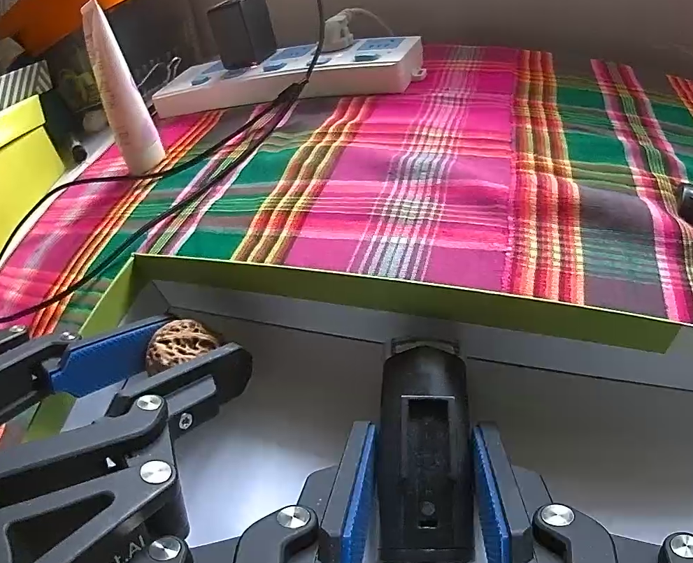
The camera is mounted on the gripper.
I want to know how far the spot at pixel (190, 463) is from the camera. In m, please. 0.137 m
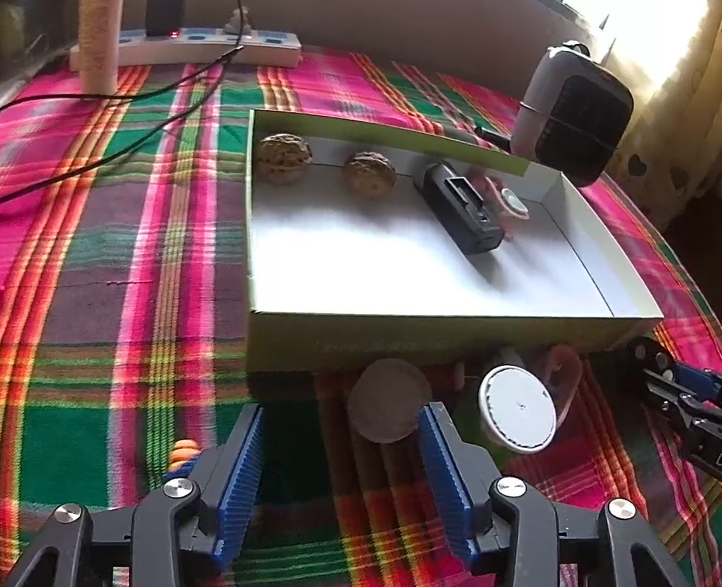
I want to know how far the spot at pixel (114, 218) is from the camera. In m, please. 0.163 m
